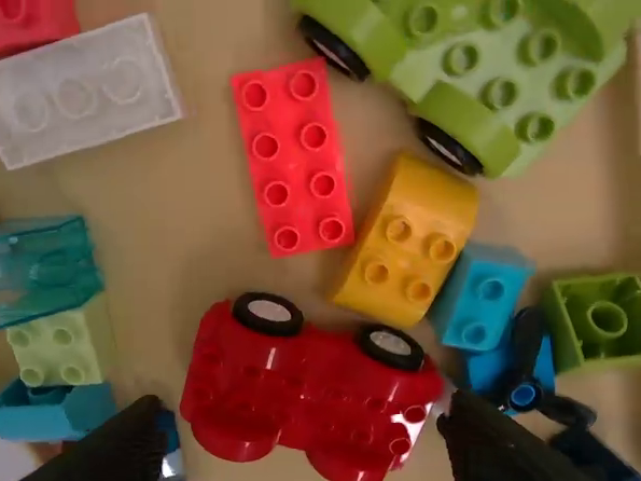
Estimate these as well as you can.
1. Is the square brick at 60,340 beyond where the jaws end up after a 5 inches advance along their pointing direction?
no
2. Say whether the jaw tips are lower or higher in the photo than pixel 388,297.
lower
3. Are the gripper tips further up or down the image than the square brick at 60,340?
down
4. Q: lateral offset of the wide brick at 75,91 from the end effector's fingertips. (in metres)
0.076 metres to the left
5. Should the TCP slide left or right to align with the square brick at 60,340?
left
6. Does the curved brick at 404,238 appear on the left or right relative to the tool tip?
right
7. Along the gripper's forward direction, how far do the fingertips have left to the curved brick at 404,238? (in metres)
0.061 metres
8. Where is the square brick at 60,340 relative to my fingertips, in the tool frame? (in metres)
0.094 metres to the left, 0.025 metres down, 0.061 metres forward
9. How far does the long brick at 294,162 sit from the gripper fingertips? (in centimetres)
8.4 centimetres
